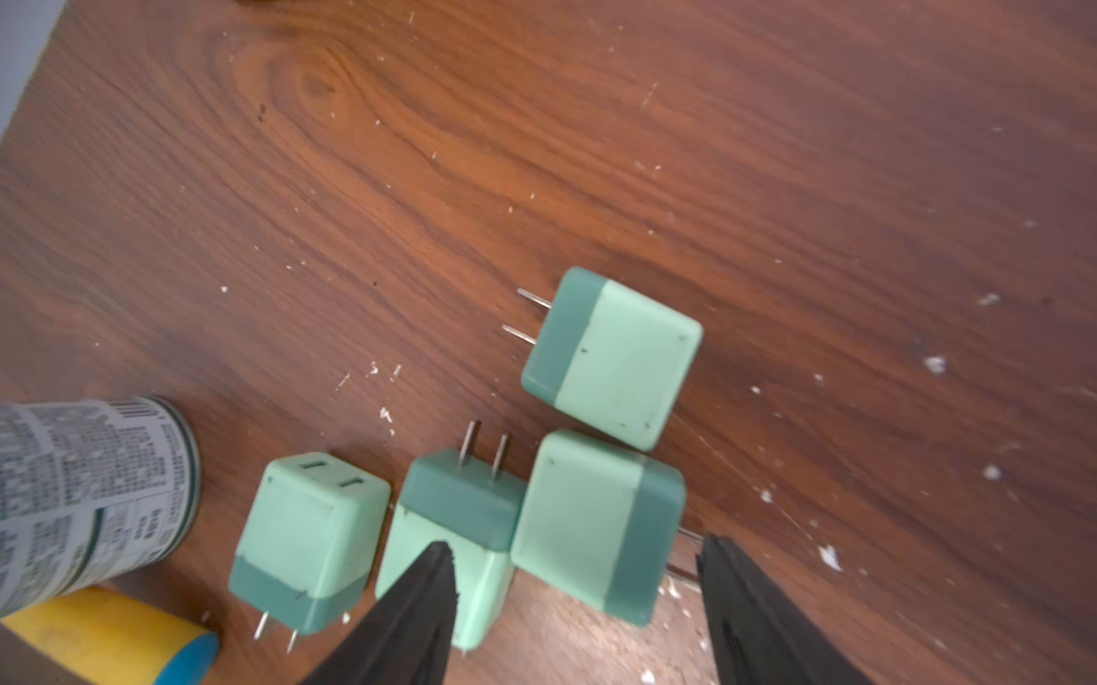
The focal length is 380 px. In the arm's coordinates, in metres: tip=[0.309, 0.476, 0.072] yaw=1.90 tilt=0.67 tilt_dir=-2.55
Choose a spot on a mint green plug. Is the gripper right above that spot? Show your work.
Mint green plug: at (603, 505)
Spot straight below the gripper: (583, 534)
Gap right in the picture ~ 0.006 m
Gap up in the picture ~ 0.009 m
Picture right, in the arm's axes = (cos(yaw), sin(yaw)) = (cos(1.90), sin(1.90)) = (-0.323, 0.946)
Picture up, in the arm's axes = (-sin(yaw), cos(yaw)) = (-0.946, -0.323)
Move = gap right * picture right + gap up * picture up = 0.006 * (-0.323, 0.946) + 0.009 * (-0.946, -0.323) = (-0.010, 0.003) m
Goal = tip + move = (0.309, 0.476) + (-0.010, 0.003) = (0.299, 0.479) m
Distance to move = sqrt((-0.010)**2 + 0.003**2) = 0.010 m
Lined up (within 0.02 m)? 0.010 < 0.02, so yes
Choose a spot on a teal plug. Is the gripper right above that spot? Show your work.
Teal plug: at (306, 548)
Spot straight below the gripper: (583, 534)
Gap right in the picture ~ -0.098 m
Gap up in the picture ~ -0.010 m
Picture right, in the arm's axes = (cos(yaw), sin(yaw)) = (cos(1.90), sin(1.90)) = (-0.323, 0.946)
Picture up, in the arm's axes = (-sin(yaw), cos(yaw)) = (-0.946, -0.323)
Move = gap right * picture right + gap up * picture up = -0.098 * (-0.323, 0.946) + (-0.010) * (-0.946, -0.323) = (0.041, -0.089) m
Goal = tip + move = (0.309, 0.476) + (0.041, -0.089) = (0.350, 0.387) m
Distance to move = sqrt(0.041**2 + (-0.089)**2) = 0.098 m
Lined up (within 0.02 m)? 0.098 >= 0.02, so no
